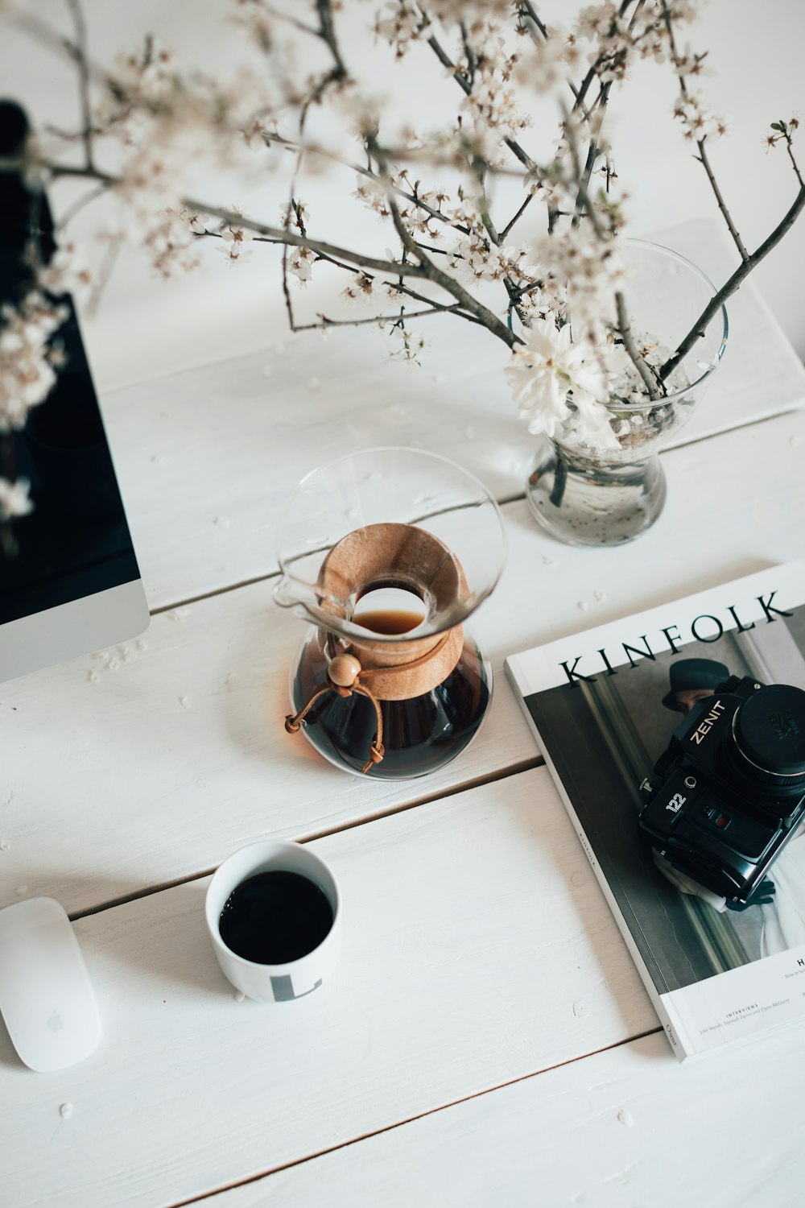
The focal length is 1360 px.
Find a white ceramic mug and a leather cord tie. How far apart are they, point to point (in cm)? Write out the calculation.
White ceramic mug: pixel (289, 971), depth ~ 77.4 cm
Leather cord tie: pixel (354, 683), depth ~ 80.2 cm
Offset across the image ~ 16.6 cm
Depth offset = 80.2 - 77.4 = 2.8 cm
Total distance = sqrt(offset across the image**2 + depth offset**2) = sqrt(16.6**2 + 2.8**2) = 16.8 cm
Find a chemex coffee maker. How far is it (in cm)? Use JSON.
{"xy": [389, 608], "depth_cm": 85.9}
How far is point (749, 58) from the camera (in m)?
1.054
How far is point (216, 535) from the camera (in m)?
0.996
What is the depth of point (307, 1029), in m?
0.827
